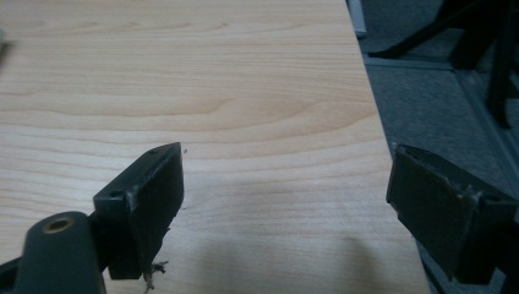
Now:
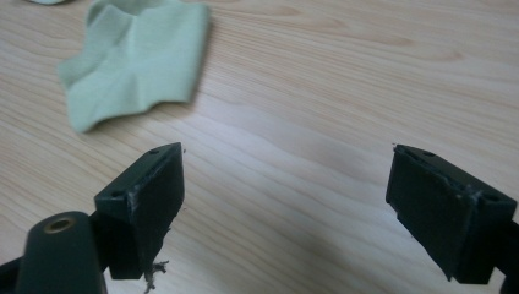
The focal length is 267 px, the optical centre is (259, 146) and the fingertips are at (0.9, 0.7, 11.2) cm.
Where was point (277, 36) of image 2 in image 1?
[76, 41]
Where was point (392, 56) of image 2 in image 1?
[175, 35]
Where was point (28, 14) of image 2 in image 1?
out of view
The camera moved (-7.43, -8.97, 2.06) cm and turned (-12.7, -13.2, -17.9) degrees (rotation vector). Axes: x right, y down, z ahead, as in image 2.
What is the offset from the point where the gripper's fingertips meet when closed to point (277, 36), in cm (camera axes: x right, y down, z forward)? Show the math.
Same point in image 1: (76, 41)
Lens distortion: small
Without the rotation = (76, 41) rotated by (12.7, 13.2, 17.9) degrees = (186, -63)
Disparity in y = -63 - 36 = -99 px
Pixels from centre = -63 - 146 = -209 px
Depth = (focal length * move down - pixels from centre * move ahead) / disparity = (267 * (-8.97) - (-209) * 2.06) / (-99) = (-2394.99 - (-430.54)) / (-99) = -1964.45 / (-99) = 19.8 cm
Right of the camera = (x - centre x) * depth / focal length = (277 - 259) * 19.8 / 267 = 1.3 cm
Down from the camera = (y - centre y) * depth / focal length = (36 - 146) * 19.8 / 267 = -8.2 cm
From the fingertips = (right, down, depth) - fingertips = (1.3, -8.2, 19.8) - (0.9, 0.7, 11.2) = (0.4, -8.9, 8.6) cm
Is that point where the fingertips would close? no
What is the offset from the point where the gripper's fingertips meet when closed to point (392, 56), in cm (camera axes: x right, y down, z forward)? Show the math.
Same point in image 1: (175, 35)
Lens distortion: small
Without the rotation = (175, 35) rotated by (12.7, 13.2, 17.9) degrees = (283, -51)
Disparity in x = 283 - 392 = -109 px
Pixels from centre = 283 - 259 = 24 px
Depth = (focal length * move right - pixels from centre * move ahead) / disparity = (267 * (-7.43) - 24 * 2.06) / (-109) = (-1983.81 - 49.44) / (-109) = -2033.25 / (-109) = 18.7 cm
Right of the camera = (x - centre x) * depth / focal length = (392 - 259) * 18.7 / 267 = 9.3 cm
Down from the camera = (y - centre y) * depth / focal length = (56 - 146) * 18.7 / 267 = -6.3 cm
From the fingertips = (right, down, depth) - fingertips = (9.3, -6.3, 18.7) - (0.9, 0.7, 11.2) = (8.4, -7.0, 7.5) cm
Is that point where the fingertips would close? no
